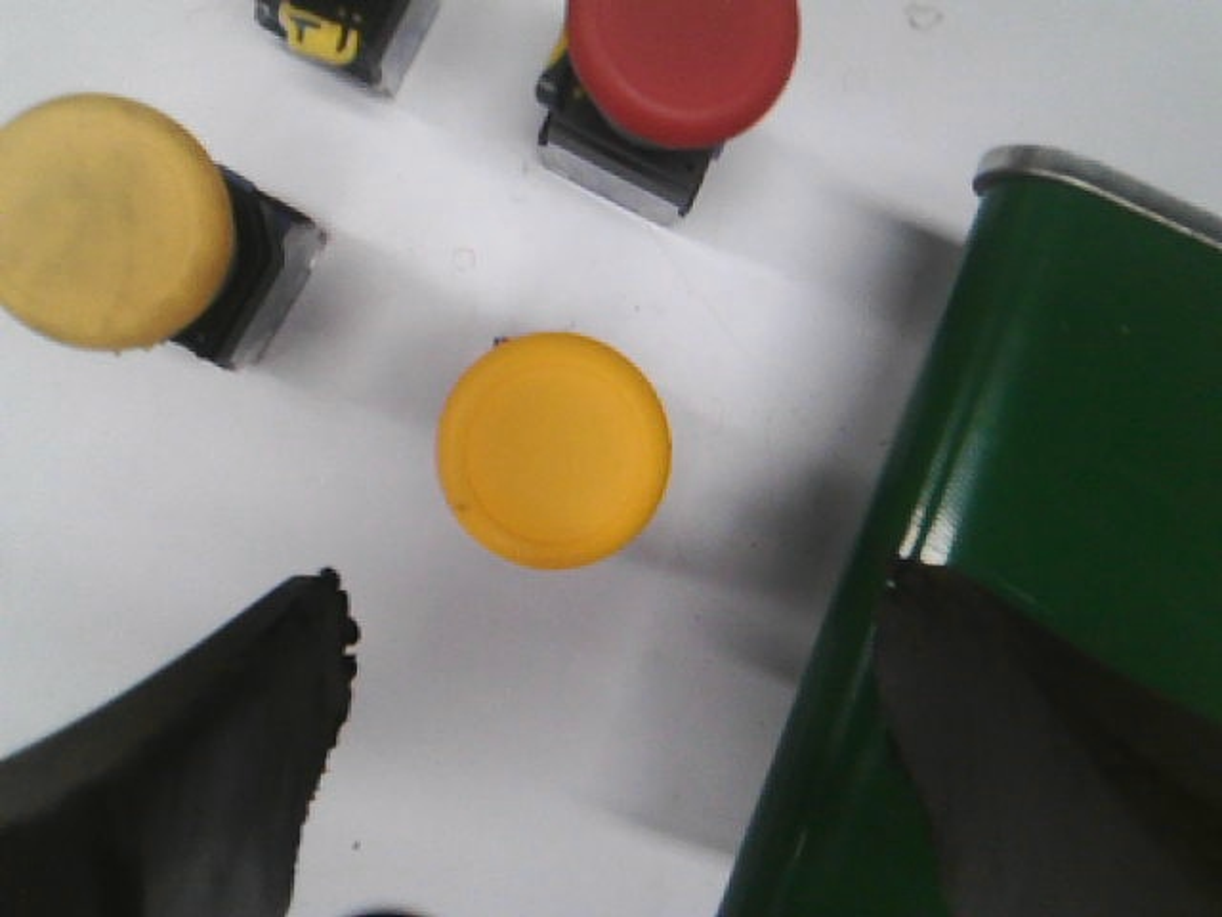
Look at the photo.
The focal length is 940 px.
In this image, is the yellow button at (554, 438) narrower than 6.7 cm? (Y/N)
Y
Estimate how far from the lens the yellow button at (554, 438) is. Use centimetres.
about 15.1 cm
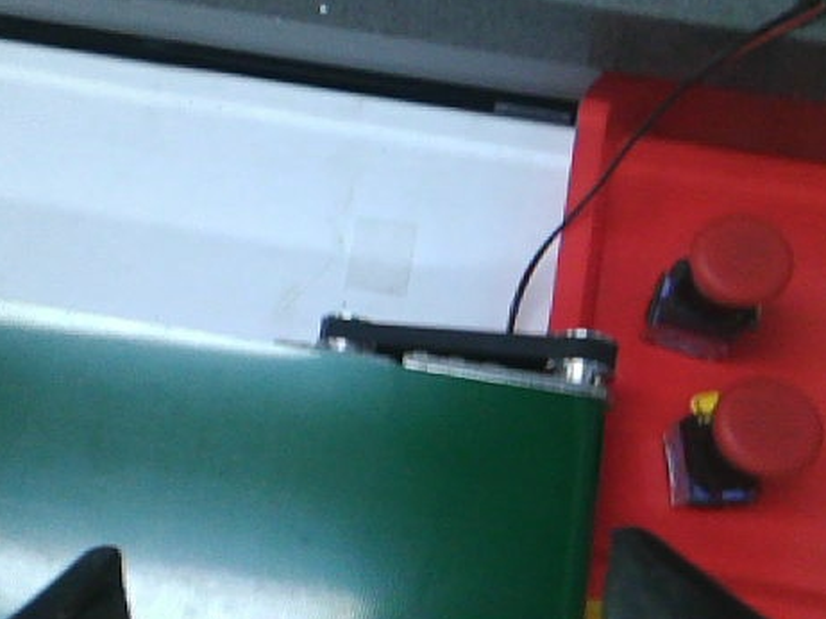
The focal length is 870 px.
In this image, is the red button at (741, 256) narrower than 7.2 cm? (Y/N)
Y
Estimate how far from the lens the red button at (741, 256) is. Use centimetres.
about 32.8 cm
